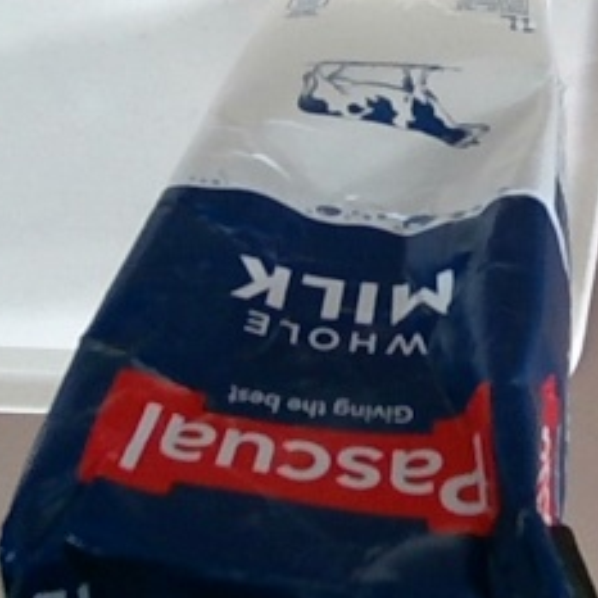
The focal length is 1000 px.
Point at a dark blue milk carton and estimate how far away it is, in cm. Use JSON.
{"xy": [288, 594], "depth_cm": 10.7}
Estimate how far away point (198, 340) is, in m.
0.144
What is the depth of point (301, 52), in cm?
23.0
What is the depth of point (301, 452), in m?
0.126
